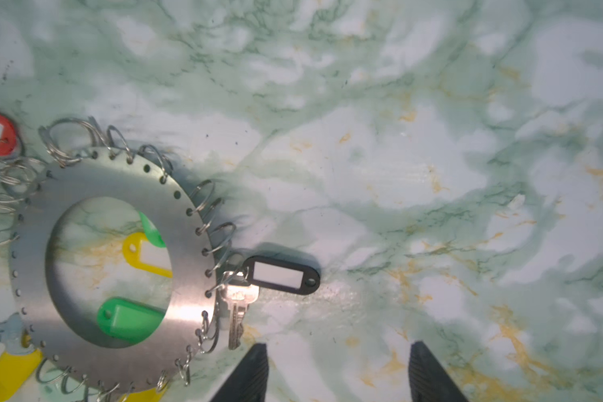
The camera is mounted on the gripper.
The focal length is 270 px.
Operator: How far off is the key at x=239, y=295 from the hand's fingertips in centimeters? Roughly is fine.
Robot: 10 centimetres
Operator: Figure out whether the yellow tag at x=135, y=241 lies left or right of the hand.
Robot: left
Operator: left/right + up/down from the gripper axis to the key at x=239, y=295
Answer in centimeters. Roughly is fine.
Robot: 6 centimetres to the left, 4 centimetres down
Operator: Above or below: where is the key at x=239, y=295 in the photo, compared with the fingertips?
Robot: above
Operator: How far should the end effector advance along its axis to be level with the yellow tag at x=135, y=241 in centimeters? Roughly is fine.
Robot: 8 centimetres
